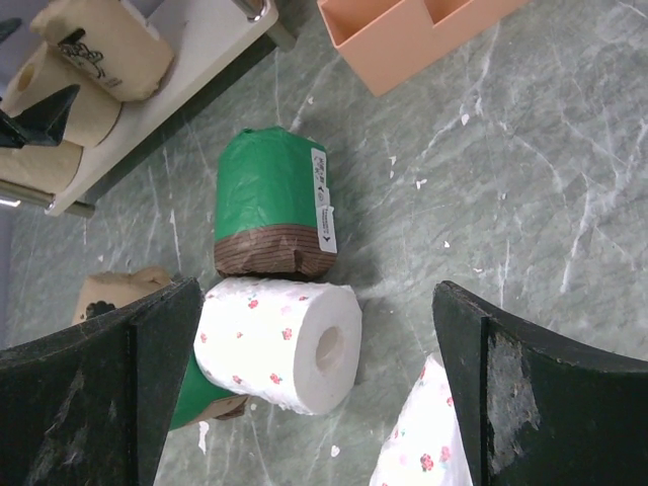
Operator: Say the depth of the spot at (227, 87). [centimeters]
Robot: 57.7 cm, roughly.
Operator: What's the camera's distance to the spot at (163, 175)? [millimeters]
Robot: The spot at (163, 175) sits about 611 mm away.
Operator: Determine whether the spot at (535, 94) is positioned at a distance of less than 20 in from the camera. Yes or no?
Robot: Yes.
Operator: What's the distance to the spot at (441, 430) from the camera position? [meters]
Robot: It's about 0.234 m away.
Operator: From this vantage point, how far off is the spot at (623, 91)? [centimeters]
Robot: Maybe 31.4 cm.
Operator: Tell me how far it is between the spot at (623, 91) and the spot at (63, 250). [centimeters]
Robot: Close to 84.4 cm.
